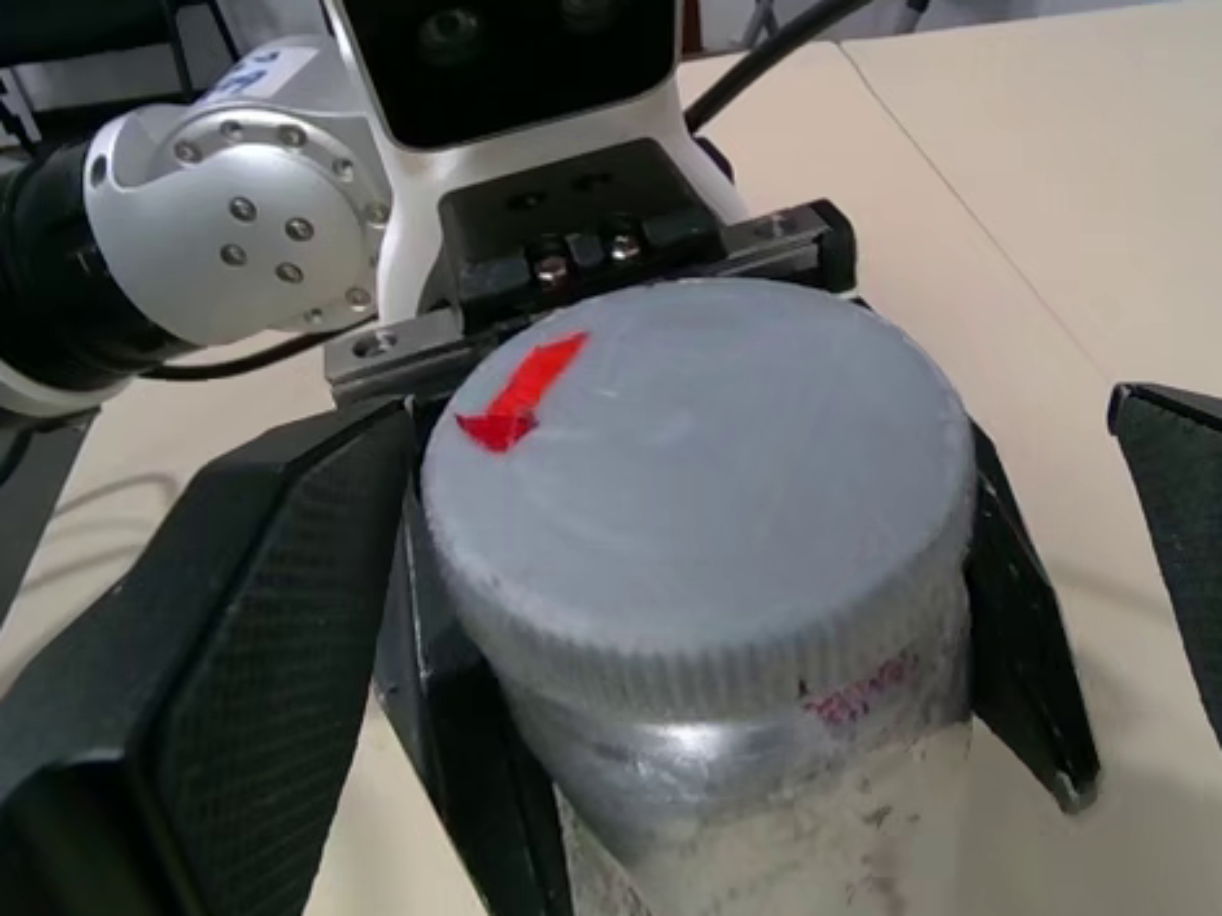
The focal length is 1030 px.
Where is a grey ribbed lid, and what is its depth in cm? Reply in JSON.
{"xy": [725, 525], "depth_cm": 7.7}
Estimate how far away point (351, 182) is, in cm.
21.9
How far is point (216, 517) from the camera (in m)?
0.069
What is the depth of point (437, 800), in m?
0.093
